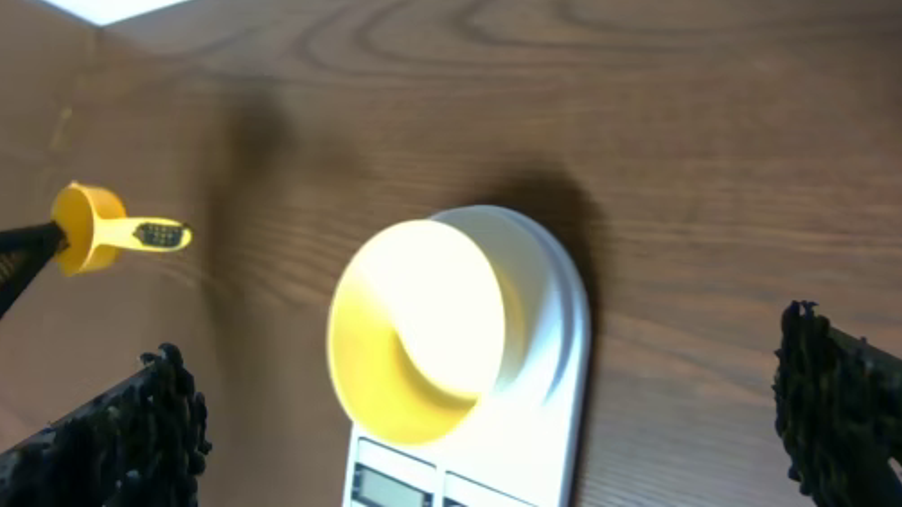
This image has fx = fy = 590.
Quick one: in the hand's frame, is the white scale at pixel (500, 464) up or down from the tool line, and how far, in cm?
The gripper's vertical error to the white scale at pixel (500, 464), expressed in its own frame, is 21.2 cm down.
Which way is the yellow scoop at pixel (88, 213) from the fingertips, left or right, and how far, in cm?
For the yellow scoop at pixel (88, 213): 27.8 cm to the left.
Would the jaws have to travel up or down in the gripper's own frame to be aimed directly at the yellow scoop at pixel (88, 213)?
For pointing at the yellow scoop at pixel (88, 213), the required vertical shift in the gripper's frame is down.
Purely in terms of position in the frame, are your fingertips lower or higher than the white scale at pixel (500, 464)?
In the frame, the fingertips appear higher than the white scale at pixel (500, 464).
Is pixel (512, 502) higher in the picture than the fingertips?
No.
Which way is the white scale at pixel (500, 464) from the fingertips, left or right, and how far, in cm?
For the white scale at pixel (500, 464): 1.7 cm to the right.
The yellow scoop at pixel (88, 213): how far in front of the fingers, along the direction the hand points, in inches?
About 11.8 in along the axis.
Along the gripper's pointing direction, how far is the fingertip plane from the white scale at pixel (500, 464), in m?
0.161 m more.
